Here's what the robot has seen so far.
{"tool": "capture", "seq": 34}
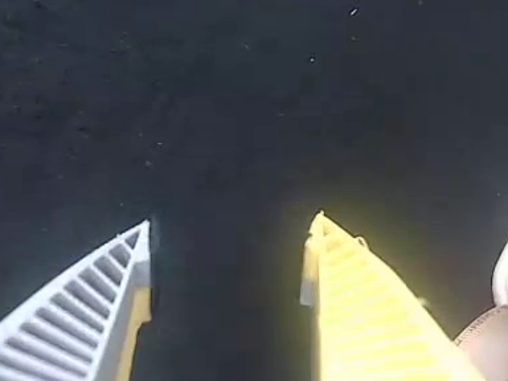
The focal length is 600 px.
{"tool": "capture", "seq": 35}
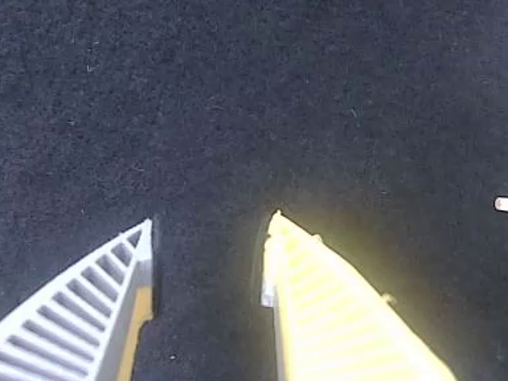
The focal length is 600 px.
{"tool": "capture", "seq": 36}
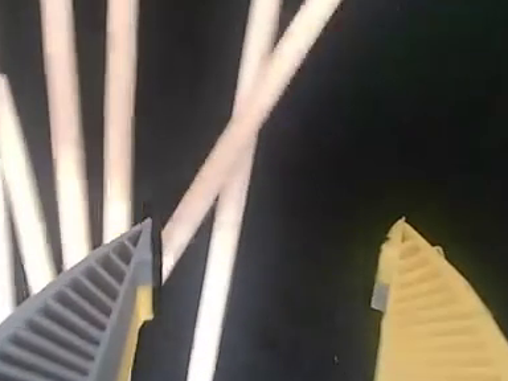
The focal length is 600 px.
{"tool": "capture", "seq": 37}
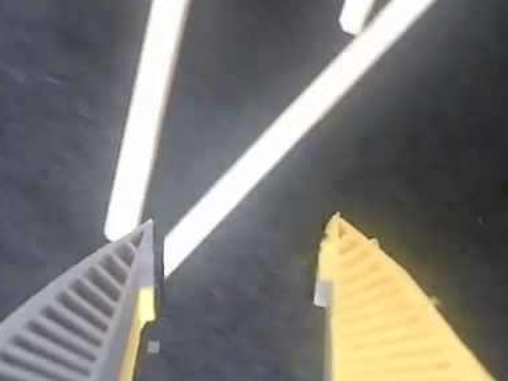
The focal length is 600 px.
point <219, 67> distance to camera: 15 cm
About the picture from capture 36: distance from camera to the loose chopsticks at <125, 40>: 13 cm
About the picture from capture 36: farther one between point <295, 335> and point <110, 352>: point <295, 335>
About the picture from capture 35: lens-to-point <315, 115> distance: 18 cm
